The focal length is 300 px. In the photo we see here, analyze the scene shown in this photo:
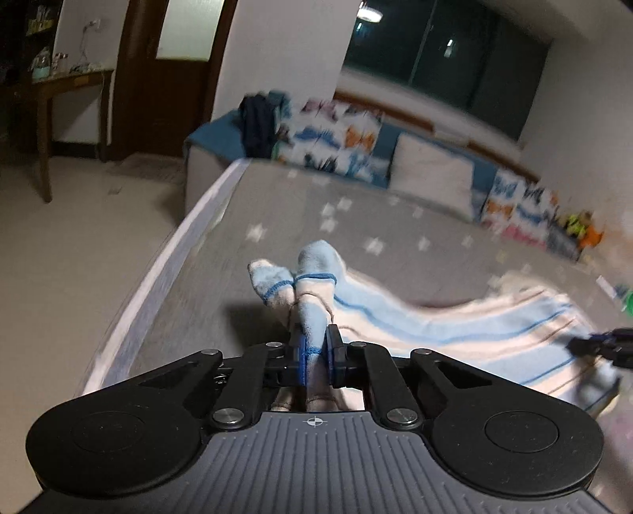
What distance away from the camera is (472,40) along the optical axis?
1.940 metres

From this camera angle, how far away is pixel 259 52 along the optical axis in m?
1.588

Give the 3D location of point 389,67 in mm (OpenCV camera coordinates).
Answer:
(676, -1751, 2199)

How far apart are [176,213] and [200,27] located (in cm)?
152.9

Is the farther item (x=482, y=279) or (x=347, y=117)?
(x=347, y=117)

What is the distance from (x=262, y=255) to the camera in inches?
12.32

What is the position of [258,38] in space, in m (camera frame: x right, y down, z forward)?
(-0.365, -1.472, 1.527)

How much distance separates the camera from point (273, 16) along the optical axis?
143.1 centimetres

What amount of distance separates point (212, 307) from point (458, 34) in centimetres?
310.8

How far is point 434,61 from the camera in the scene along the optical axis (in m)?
2.130

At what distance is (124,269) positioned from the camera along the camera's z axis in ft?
3.720

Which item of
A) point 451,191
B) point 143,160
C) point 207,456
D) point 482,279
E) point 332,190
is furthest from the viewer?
point 143,160

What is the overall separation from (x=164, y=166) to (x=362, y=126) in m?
1.508

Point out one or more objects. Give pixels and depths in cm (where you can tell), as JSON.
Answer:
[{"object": "striped garment", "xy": [454, 316]}, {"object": "star-patterned mattress", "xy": [276, 237], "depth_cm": 34.9}]

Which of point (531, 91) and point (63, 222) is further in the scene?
point (531, 91)

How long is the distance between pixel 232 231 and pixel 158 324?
15.5 centimetres

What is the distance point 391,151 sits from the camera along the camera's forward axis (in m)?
1.804

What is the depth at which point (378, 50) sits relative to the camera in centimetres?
210.4
